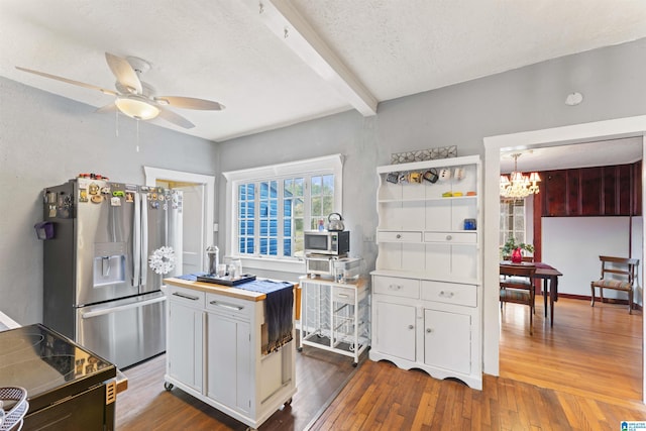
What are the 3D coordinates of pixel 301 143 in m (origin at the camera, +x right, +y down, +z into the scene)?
(-0.28, -0.94, 3.72)

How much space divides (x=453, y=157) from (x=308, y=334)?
8.28ft

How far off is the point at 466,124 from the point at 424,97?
52 centimetres

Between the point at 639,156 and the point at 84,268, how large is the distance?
24.3ft

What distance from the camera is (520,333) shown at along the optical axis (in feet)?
11.5

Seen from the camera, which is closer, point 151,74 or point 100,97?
point 151,74

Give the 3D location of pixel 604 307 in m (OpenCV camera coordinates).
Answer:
(4.55, 1.49, 4.62)

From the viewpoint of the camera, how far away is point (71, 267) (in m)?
2.45

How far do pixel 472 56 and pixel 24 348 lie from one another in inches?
124

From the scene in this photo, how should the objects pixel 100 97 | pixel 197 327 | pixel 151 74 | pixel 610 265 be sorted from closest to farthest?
1. pixel 197 327
2. pixel 151 74
3. pixel 100 97
4. pixel 610 265

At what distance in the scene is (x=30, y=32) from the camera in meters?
1.98

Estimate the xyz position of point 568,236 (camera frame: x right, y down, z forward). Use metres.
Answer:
(4.57, 0.39, 5.30)

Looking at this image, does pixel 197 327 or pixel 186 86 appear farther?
pixel 186 86

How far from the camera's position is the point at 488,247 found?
255 cm

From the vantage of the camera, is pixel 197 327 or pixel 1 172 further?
pixel 1 172

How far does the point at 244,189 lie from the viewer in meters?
4.41

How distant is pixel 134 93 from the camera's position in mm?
2064

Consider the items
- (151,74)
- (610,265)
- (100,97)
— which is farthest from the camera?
(610,265)

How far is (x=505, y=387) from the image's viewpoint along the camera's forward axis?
238 centimetres

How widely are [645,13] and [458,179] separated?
151 cm

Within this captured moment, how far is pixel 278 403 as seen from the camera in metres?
2.01

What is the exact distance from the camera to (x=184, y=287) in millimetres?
2131

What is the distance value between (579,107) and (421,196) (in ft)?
4.55
